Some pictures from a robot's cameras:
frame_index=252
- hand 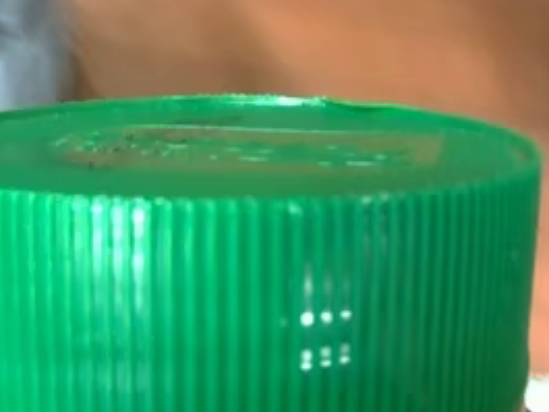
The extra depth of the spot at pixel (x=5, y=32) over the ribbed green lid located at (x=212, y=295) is 0.422 meters.
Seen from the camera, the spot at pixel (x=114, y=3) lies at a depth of 0.517 meters.
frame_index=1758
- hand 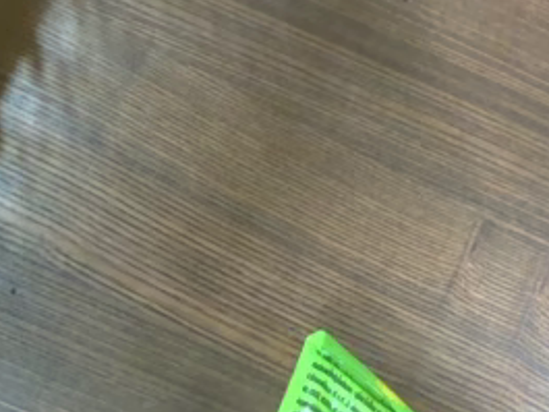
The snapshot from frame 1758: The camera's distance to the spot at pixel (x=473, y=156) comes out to 0.307 meters.
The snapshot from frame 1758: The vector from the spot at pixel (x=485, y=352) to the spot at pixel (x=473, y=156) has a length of 0.086 meters.
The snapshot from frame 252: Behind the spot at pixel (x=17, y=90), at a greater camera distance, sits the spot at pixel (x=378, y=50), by 0.074 meters.
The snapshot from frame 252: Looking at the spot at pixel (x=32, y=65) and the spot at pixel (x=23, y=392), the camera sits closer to the spot at pixel (x=23, y=392).
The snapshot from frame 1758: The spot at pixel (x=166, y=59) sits 0.285 meters from the camera.
